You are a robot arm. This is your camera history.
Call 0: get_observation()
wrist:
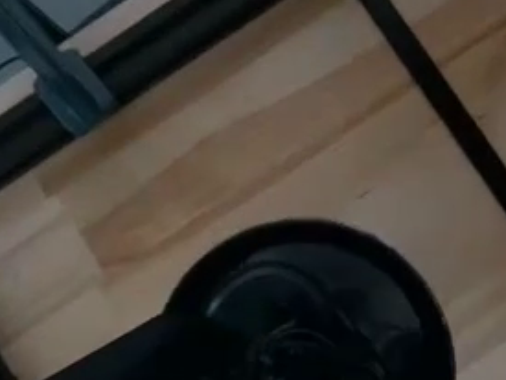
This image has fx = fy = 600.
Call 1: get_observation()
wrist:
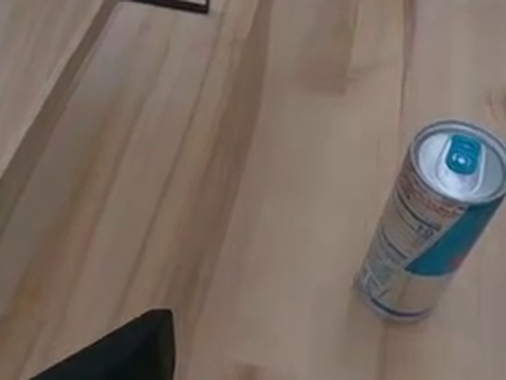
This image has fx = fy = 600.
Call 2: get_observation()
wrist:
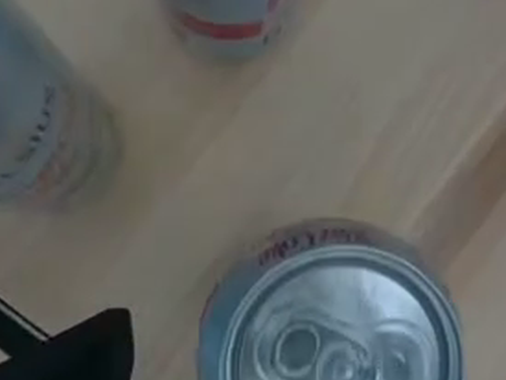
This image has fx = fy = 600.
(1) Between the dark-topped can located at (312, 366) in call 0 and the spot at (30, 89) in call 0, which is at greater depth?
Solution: the spot at (30, 89) in call 0
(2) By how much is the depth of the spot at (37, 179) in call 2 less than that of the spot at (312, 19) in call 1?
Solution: 38.6 cm
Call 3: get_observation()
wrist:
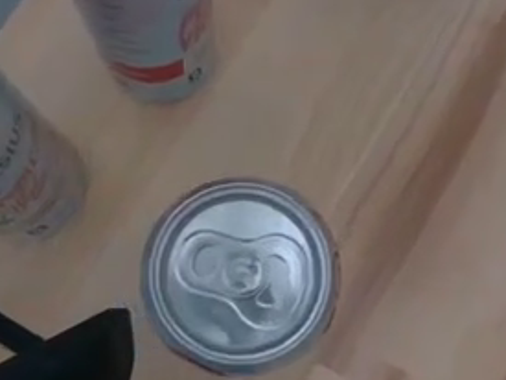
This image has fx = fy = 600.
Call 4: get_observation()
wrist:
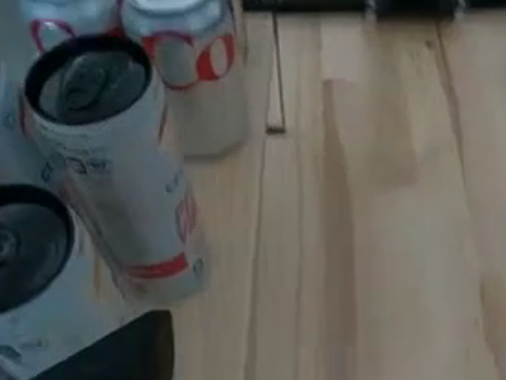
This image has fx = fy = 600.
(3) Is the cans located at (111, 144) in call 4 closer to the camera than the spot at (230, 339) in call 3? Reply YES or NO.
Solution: NO
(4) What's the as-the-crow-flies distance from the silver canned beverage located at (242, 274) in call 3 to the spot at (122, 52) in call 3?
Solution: 12.8 cm
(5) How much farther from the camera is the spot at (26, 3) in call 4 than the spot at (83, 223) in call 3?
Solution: 6.0 cm
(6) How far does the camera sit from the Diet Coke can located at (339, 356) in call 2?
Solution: 12.4 cm
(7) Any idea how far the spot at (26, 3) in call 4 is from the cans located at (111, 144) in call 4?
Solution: 15.5 cm
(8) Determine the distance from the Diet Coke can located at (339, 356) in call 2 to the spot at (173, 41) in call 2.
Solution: 16.7 cm
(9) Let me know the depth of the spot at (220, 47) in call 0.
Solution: 27.7 cm
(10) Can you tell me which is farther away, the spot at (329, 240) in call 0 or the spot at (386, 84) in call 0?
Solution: the spot at (386, 84) in call 0
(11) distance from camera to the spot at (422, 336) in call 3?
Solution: 43.8 cm
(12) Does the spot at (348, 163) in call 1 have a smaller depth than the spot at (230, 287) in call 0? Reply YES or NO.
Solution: NO
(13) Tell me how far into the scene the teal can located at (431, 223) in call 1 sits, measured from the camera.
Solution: 28.7 cm
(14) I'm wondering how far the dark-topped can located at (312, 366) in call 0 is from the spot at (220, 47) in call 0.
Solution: 20.6 cm
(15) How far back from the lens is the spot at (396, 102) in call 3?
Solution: 32.0 cm
